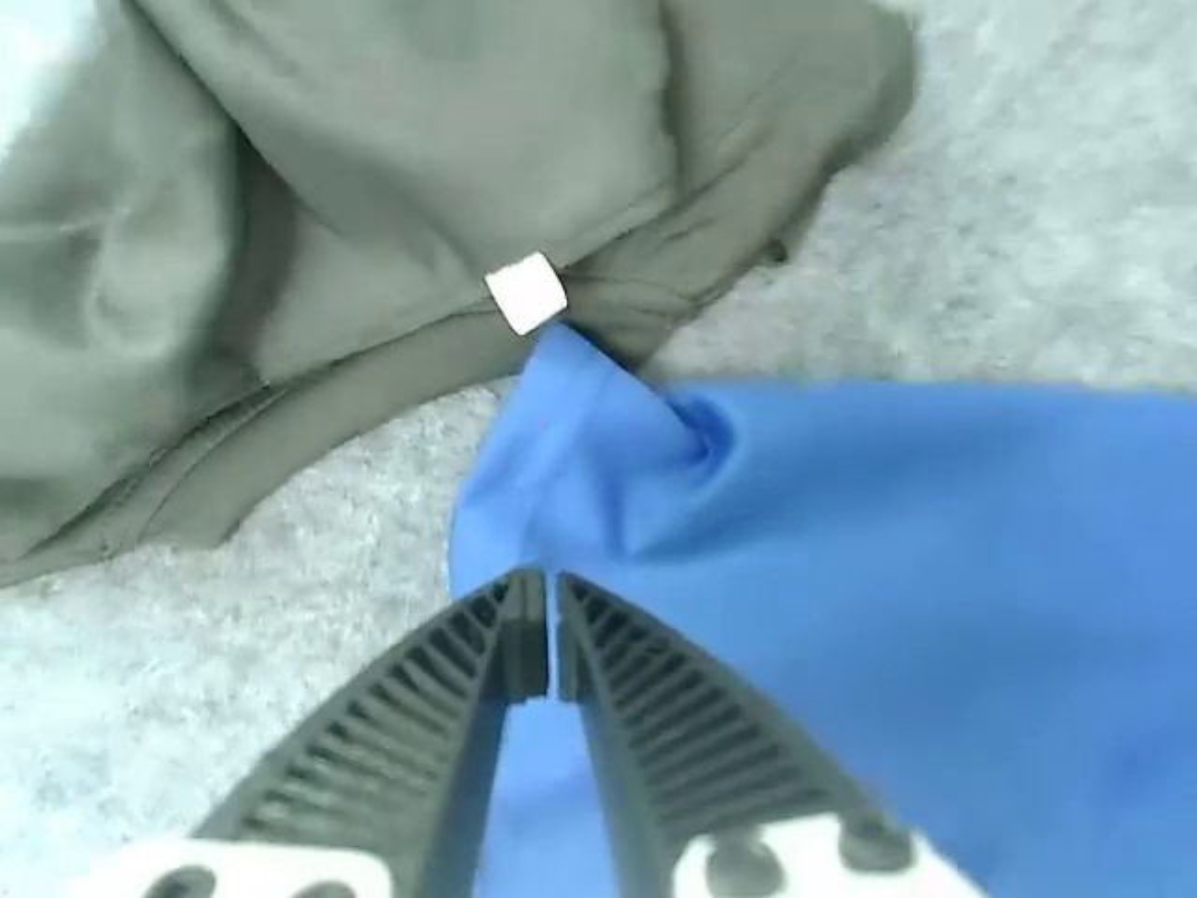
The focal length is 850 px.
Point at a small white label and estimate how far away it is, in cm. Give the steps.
Location: (526, 294)
Endpoints: (498, 308), (558, 278)
Size in pixels = √((558 − 498)² + (308 − 278)²) = 67 px
Physical size ≈ 1.3 cm
Distance = focal length × physical size ÷ size in pixels = 850 × 1.3 ÷ 67 = 16.5 cm
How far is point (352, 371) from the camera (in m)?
0.186
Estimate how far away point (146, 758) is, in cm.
19.3
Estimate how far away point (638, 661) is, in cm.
10.6
